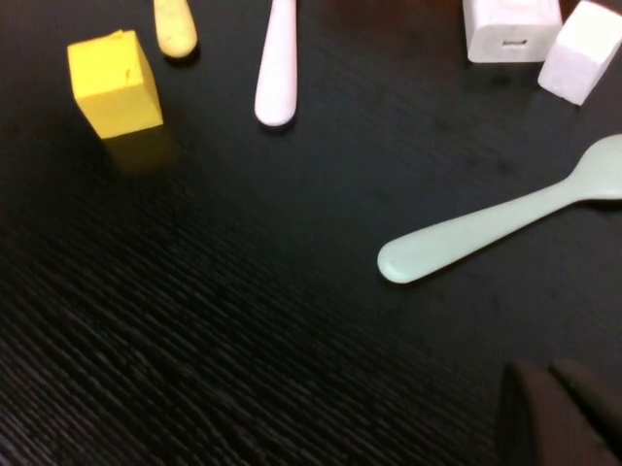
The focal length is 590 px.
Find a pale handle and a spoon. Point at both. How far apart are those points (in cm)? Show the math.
Pale handle: pixel (277, 83), depth ~ 33.1 cm
Spoon: pixel (424, 251), depth ~ 28.9 cm
Difference in the image plane ~ 12.0 cm
Depth difference = 33.1 - 28.9 = 4.2 cm
Distance = sqrt(difference in the image plane**2 + depth difference**2) = sqrt(12.0**2 + 4.2**2) = 12.7 cm
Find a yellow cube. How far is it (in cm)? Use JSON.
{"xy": [113, 84], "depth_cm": 29.9}
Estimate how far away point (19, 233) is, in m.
0.308
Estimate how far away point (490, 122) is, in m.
0.322
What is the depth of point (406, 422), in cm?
26.2
